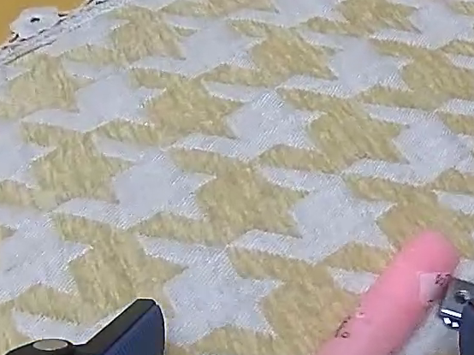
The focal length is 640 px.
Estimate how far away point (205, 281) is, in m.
0.187
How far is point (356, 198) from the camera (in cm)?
20.7
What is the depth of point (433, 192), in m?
0.210
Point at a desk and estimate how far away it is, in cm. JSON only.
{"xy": [166, 136], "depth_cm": 21.9}
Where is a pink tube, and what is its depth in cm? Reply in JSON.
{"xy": [393, 316], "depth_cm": 17.0}
